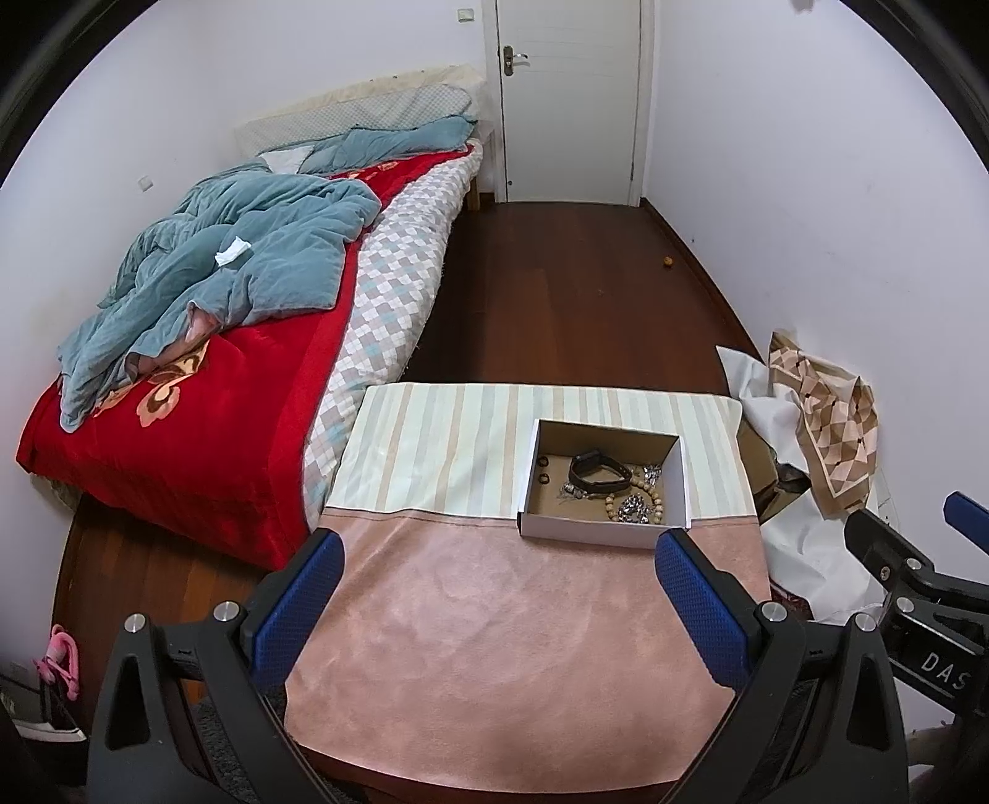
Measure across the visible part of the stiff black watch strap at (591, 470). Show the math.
True size ≈ 7.5 cm
Endpoints: (571, 460), (626, 488)
Size in pixels = √((626 − 571)² + (488 − 460)²) = 62 px
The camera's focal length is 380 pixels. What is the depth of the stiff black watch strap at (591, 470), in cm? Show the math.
Distance from the camera = focal length × true size ÷ size in pixels = 380 × 7.5 ÷ 62 = 46.0 cm
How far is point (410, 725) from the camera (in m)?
0.292
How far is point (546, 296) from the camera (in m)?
1.456
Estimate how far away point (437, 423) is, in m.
0.530
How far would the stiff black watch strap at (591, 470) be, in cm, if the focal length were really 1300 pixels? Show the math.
Distance from the camera = focal length × true size ÷ size in pixels = 1300 × 7.5 ÷ 62 = 157.3 cm
